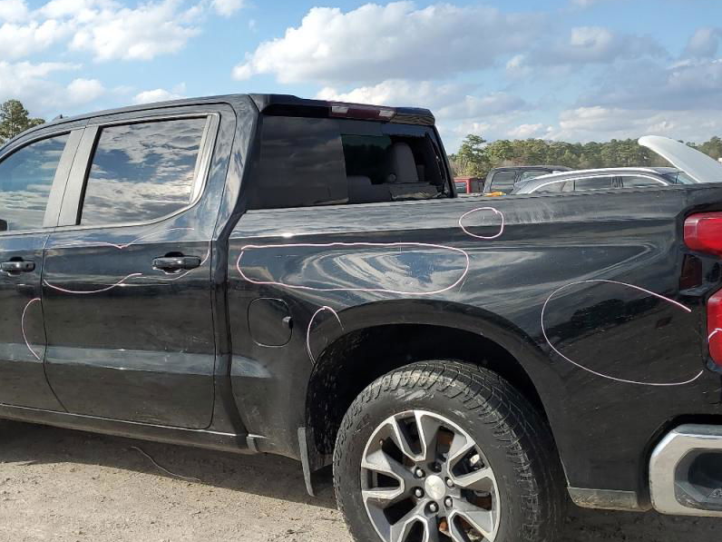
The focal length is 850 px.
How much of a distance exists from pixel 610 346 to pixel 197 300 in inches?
66.8

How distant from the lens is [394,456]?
3.10 metres

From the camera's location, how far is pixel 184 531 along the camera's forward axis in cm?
380

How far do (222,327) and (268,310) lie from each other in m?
0.25

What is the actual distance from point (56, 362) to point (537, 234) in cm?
243

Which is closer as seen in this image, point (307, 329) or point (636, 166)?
point (307, 329)

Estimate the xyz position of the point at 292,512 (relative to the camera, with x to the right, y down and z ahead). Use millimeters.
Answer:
(-321, 1132, 4001)

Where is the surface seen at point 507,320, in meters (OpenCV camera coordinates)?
(0.48, 0.16, 2.74)

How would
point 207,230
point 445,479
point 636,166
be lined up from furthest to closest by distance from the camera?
point 636,166 > point 207,230 > point 445,479

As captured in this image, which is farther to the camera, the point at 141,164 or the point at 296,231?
the point at 141,164

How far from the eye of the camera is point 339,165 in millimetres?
3947

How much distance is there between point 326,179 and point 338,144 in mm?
214

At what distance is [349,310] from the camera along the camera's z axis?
10.1ft

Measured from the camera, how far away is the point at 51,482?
15.0ft

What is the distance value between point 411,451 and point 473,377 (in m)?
0.37

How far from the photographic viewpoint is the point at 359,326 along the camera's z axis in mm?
3069

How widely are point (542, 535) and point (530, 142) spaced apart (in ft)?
148

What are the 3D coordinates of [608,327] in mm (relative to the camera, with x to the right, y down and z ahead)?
(761, 173, 2592)

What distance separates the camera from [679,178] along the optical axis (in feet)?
34.5

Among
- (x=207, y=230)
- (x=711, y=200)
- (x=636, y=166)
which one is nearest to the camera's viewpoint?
(x=711, y=200)

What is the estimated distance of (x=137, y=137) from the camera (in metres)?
3.95

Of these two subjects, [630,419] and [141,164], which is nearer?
[630,419]

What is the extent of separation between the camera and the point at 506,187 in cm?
2008
